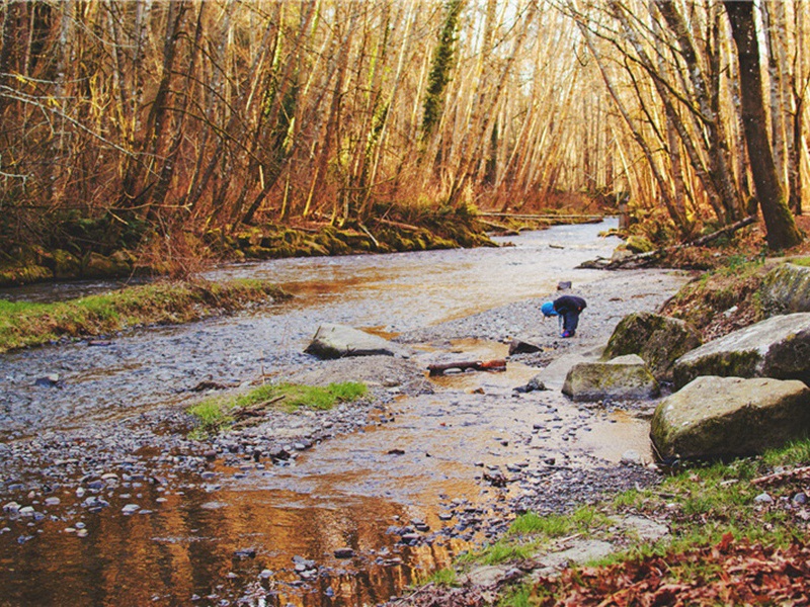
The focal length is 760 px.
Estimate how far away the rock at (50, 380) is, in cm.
847.7
